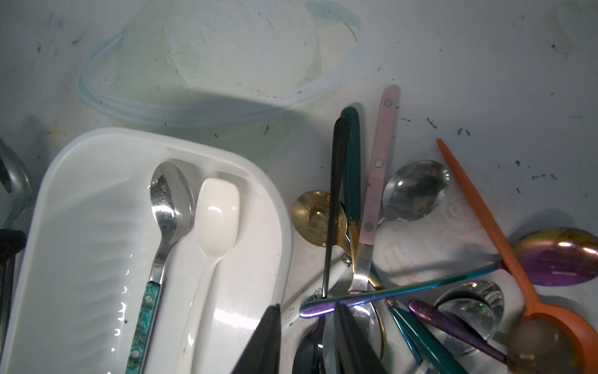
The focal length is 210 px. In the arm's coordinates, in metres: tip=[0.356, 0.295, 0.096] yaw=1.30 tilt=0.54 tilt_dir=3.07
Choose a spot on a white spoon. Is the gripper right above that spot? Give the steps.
White spoon: at (217, 211)
Spot straight below the gripper: (313, 263)
Error right in the picture: about -0.078 m
Error up in the picture: about 0.041 m
Picture right, in the arm's axes = (cos(yaw), sin(yaw)) = (cos(1.30), sin(1.30)) = (0.267, 0.964)
Picture up, in the arm's axes = (-sin(yaw), cos(yaw)) = (-0.964, 0.267)
Move = error right * picture right + error up * picture up = -0.078 * (0.267, 0.964) + 0.041 * (-0.964, 0.267) = (-0.060, -0.064) m
New position = tip + move = (0.356, 0.295) + (-0.060, -0.064) = (0.296, 0.231) m
Length of the move = sqrt((-0.060)^2 + (-0.064)^2) = 0.088 m
Lined up (within 0.02 m)? 0.088 >= 0.02, so no
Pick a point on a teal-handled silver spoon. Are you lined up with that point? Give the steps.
Teal-handled silver spoon: at (168, 200)
Spot straight below the gripper: (313, 263)
Error right in the picture: about -0.110 m
Error up in the picture: about 0.048 m
Picture right, in the arm's axes = (cos(yaw), sin(yaw)) = (cos(1.30), sin(1.30)) = (0.267, 0.964)
Picture up, in the arm's axes = (-sin(yaw), cos(yaw)) = (-0.964, 0.267)
Move = error right * picture right + error up * picture up = -0.110 * (0.267, 0.964) + 0.048 * (-0.964, 0.267) = (-0.076, -0.093) m
New position = tip + move = (0.356, 0.295) + (-0.076, -0.093) = (0.280, 0.202) m
Length of the move = sqrt((-0.076)^2 + (-0.093)^2) = 0.120 m
Lined up (within 0.02 m)? 0.120 >= 0.02, so no
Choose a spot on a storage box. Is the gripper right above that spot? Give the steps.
Storage box: at (97, 139)
Spot straight below the gripper: (313, 263)
Error right in the picture: about -0.135 m
Error up in the picture: about 0.084 m
Picture right, in the arm's axes = (cos(yaw), sin(yaw)) = (cos(1.30), sin(1.30)) = (0.267, 0.964)
Picture up, in the arm's axes = (-sin(yaw), cos(yaw)) = (-0.964, 0.267)
Move = error right * picture right + error up * picture up = -0.135 * (0.267, 0.964) + 0.084 * (-0.964, 0.267) = (-0.117, -0.108) m
New position = tip + move = (0.356, 0.295) + (-0.117, -0.108) = (0.239, 0.187) m
Length of the move = sqrt((-0.117)^2 + (-0.108)^2) = 0.159 m
Lined up (within 0.02 m)? 0.159 >= 0.02, so no
